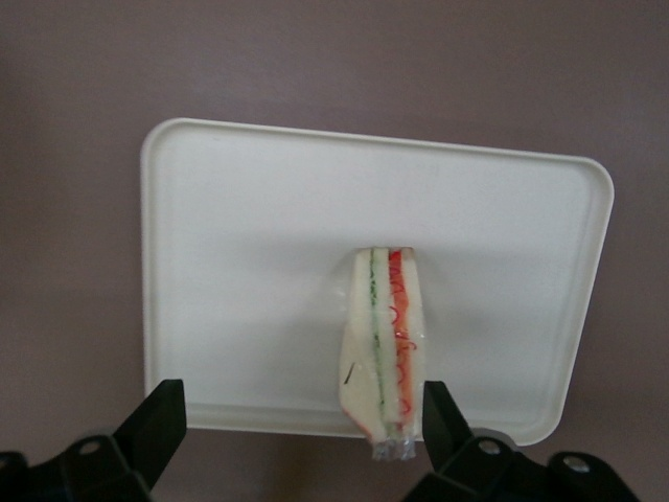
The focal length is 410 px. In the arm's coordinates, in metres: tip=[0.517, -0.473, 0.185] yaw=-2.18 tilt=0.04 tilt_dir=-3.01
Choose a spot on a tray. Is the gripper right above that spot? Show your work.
Tray: at (258, 213)
Where the gripper would land: (315, 276)
Error right in the picture ≈ -0.045 m
Error up in the picture ≈ 0.054 m
Picture right, in the arm's axes = (cos(yaw), sin(yaw)) = (cos(-2.18), sin(-2.18)) = (-0.572, -0.820)
Picture up, in the arm's axes = (-sin(yaw), cos(yaw)) = (0.820, -0.572)
Move = error right * picture right + error up * picture up = -0.045 * (-0.572, -0.820) + 0.054 * (0.820, -0.572) = (0.070, 0.006) m
New position = tip + move = (0.517, -0.473) + (0.070, 0.006) = (0.587, -0.467) m
Distance to move = sqrt(0.070^2 + 0.006^2) = 0.070 m
Lined up (within 0.02 m)? 0.070 >= 0.02, so no
